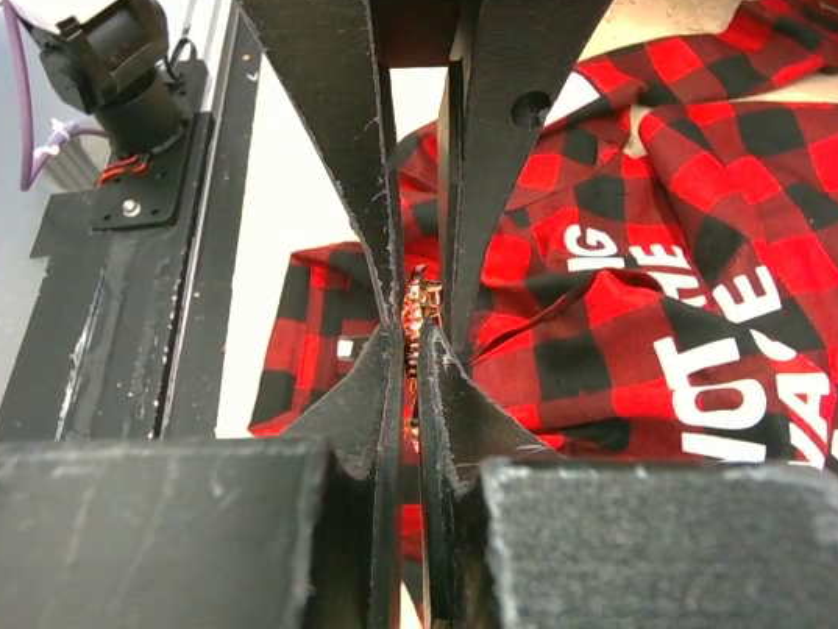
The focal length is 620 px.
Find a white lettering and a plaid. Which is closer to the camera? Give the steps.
White lettering: at (752, 305), depth ≈ 34.2 cm
Plaid: at (756, 336), depth ≈ 29.2 cm
Depths: 29.2 < 34.2
Closer: plaid
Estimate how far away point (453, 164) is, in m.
0.132
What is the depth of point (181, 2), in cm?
66.3
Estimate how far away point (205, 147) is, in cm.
53.2
